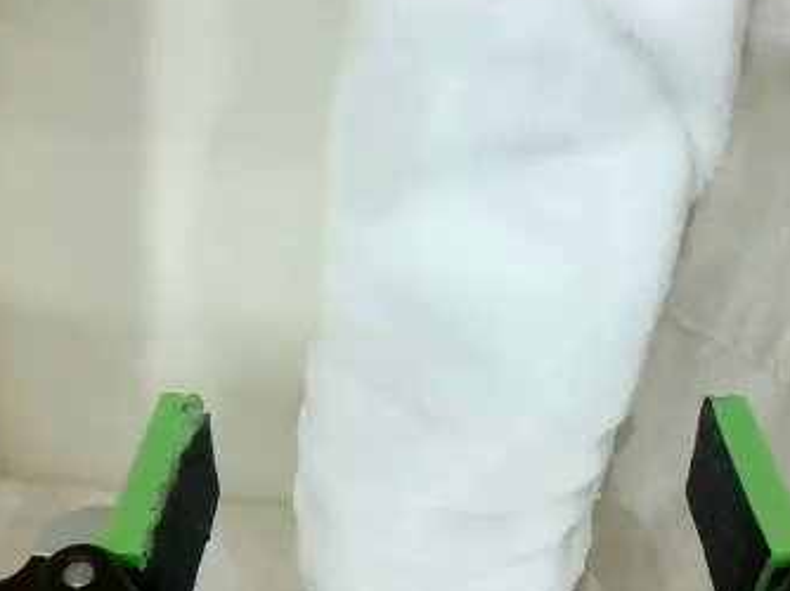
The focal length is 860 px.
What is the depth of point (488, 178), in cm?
16.1
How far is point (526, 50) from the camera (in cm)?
15.3
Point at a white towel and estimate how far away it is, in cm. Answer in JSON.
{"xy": [533, 112], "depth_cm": 15.7}
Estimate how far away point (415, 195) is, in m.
0.16
